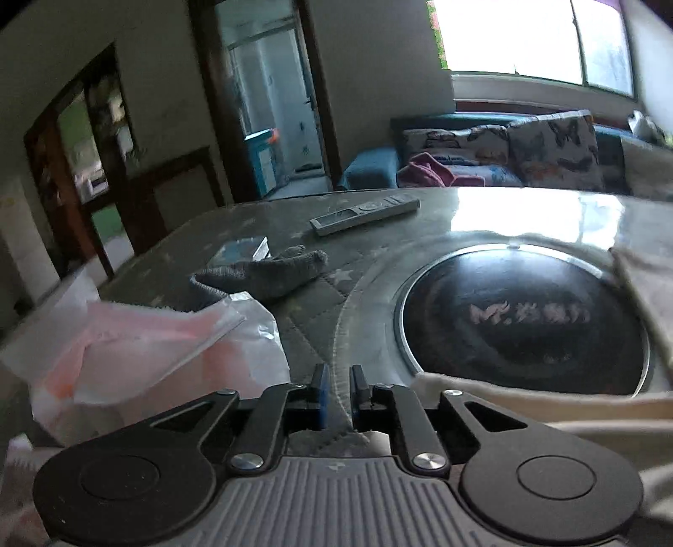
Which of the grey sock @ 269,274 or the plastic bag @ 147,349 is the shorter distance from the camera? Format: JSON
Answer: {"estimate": "plastic bag"}
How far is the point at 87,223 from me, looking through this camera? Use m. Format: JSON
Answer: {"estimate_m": 2.001}
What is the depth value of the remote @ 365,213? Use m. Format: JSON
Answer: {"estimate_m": 0.406}
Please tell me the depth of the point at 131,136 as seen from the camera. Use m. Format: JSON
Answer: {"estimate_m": 1.960}
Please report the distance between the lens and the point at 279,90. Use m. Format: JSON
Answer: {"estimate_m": 3.362}
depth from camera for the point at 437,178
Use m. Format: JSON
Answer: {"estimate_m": 1.260}
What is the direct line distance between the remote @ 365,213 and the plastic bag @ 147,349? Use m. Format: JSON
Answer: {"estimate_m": 0.325}
